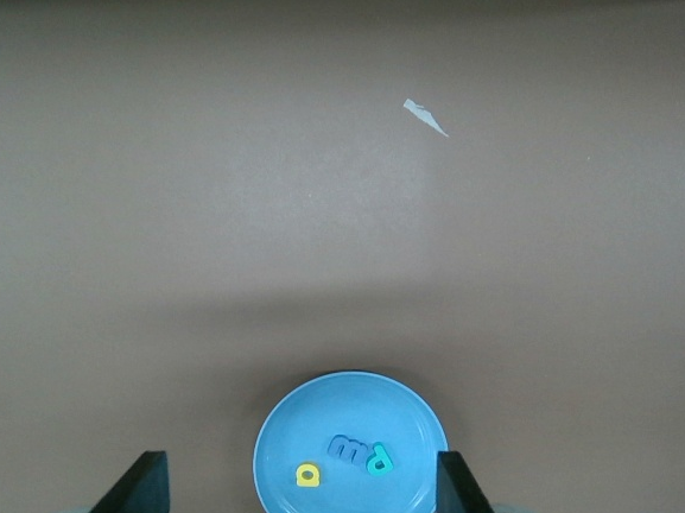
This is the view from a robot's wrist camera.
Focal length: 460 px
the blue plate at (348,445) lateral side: right
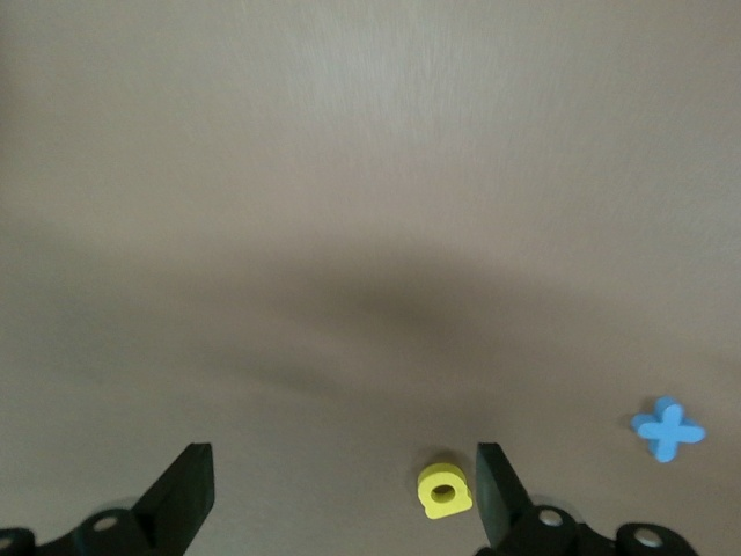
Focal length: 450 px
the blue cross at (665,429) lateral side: right
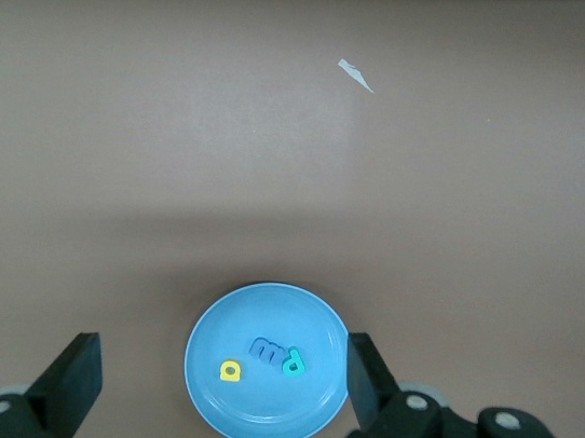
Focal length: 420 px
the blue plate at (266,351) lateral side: right
